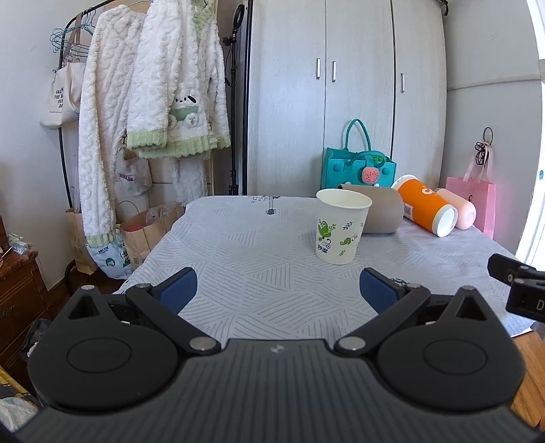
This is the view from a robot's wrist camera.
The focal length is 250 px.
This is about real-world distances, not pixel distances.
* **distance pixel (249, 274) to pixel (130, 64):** 34.5 in.
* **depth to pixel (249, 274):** 10.9 in.
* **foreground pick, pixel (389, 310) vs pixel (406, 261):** Pixel (389, 310).
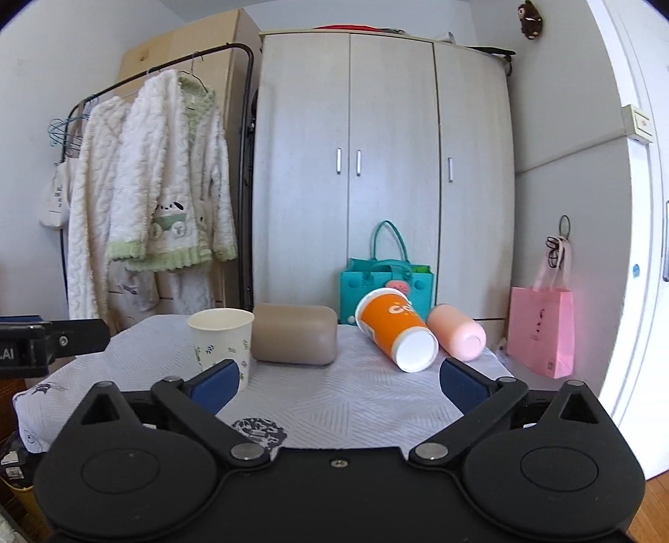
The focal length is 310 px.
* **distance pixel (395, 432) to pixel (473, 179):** 43.6 in.
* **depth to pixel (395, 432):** 10.0 in.
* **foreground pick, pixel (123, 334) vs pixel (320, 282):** Pixel (123, 334).
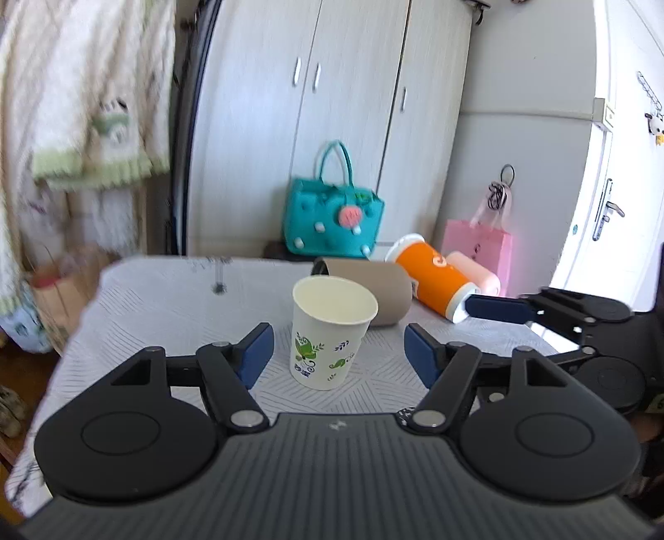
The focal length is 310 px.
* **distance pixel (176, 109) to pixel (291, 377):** 44.5 in.
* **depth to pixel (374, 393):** 9.8 in.
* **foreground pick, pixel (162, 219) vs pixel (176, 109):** Pixel (176, 109).
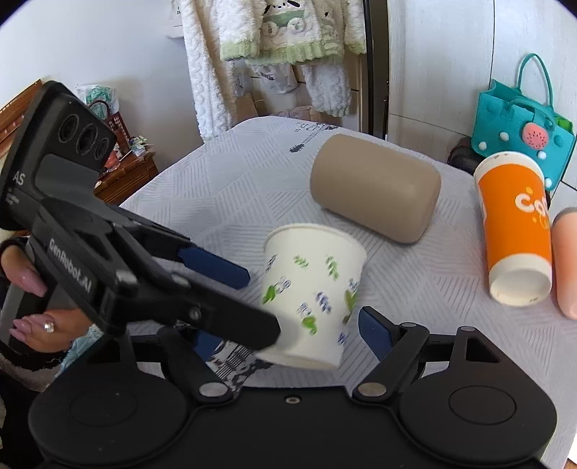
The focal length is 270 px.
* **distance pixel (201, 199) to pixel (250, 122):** 8.6 in.
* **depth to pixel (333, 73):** 33.0 in.
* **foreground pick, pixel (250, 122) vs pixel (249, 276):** Pixel (249, 276).
